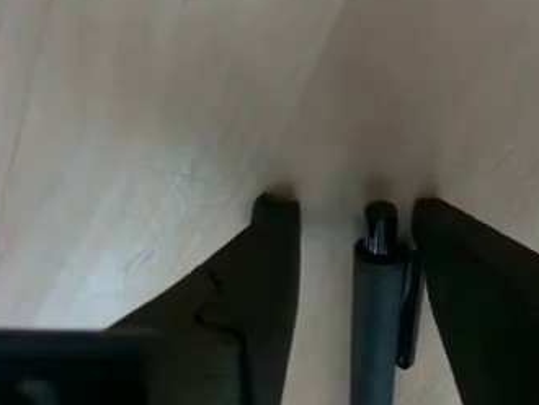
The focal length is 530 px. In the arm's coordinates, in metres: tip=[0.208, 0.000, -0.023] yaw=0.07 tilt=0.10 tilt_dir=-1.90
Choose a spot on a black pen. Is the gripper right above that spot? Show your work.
Black pen: pixel (378, 320)
Going straight down, the gripper lands at: (349, 223)
Gap right in the picture ≈ 0.005 m
Gap up in the picture ≈ -0.011 m
Picture right, in the arm's axes = (cos(yaw), sin(yaw)) = (cos(0.07), sin(0.07)) = (0.998, 0.070)
Picture up, in the arm's axes = (-sin(yaw), cos(yaw)) = (-0.070, 0.998)
Move = gap right × picture right + gap up × picture up = 0.005 × (0.998, 0.070) + (-0.011) × (-0.070, 0.998) = (0.006, -0.011) m
Goal = tip + move = (0.208, 0.000) + (0.006, -0.011) = (0.214, -0.011) m
Length of the move = √(0.006² + (-0.011)²) = 0.013 m
Lined up (within 0.02 m)? 0.013 < 0.02, so yes
